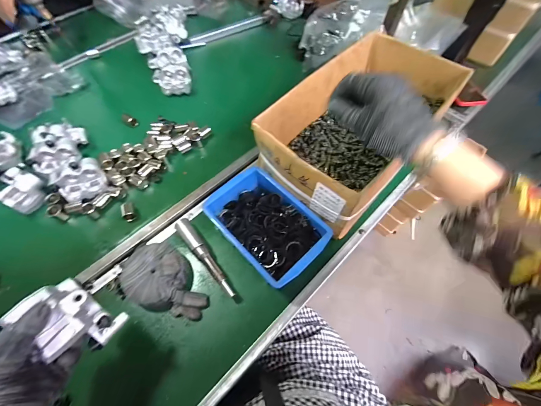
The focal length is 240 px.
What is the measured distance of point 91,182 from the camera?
49.9cm

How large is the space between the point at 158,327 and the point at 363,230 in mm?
396

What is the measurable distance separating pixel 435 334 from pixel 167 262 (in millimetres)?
1149

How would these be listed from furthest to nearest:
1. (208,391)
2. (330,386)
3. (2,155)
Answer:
(2,155) → (330,386) → (208,391)

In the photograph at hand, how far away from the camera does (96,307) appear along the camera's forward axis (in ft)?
1.02

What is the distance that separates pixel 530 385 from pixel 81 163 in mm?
675

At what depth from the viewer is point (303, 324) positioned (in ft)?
1.59

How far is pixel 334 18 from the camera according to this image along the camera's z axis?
65.6cm

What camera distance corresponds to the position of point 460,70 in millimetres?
482

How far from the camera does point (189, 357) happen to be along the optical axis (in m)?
0.38

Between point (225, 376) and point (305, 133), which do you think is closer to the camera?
point (225, 376)

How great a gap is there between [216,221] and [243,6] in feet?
2.88

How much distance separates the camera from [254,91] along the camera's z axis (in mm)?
692

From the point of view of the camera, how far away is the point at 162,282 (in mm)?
398

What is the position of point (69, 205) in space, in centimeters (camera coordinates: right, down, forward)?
(-39.1, 0.4, 47.7)

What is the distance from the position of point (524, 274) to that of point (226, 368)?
375mm

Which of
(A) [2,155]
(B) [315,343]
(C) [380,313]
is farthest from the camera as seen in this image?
(C) [380,313]

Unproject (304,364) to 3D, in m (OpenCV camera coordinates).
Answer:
(0.061, 0.287, 0.435)

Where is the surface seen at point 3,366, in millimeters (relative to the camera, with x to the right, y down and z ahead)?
(-244, 149, 223)

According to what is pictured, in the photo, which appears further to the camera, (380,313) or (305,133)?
(380,313)

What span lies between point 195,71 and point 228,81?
9.7cm

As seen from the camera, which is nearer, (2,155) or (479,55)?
(2,155)

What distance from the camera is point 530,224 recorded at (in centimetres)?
20.7
